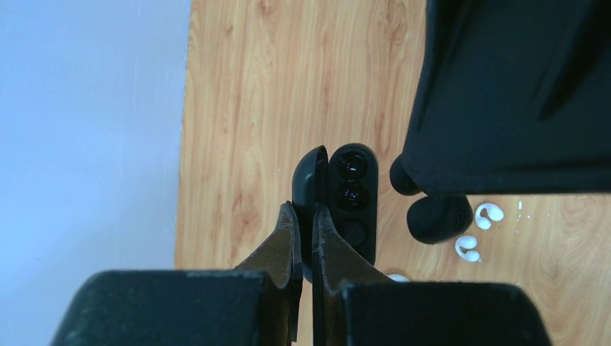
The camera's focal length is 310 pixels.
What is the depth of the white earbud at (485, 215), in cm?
29.9
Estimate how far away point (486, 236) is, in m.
0.326
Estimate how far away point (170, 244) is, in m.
0.546
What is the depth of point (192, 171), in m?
0.520
